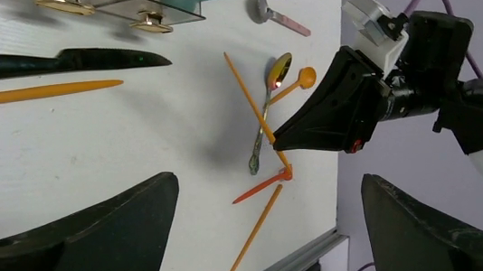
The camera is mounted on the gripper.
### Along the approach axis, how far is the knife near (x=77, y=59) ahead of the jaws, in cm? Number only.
16.3

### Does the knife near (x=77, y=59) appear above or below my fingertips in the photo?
above

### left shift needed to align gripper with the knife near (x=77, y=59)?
yes

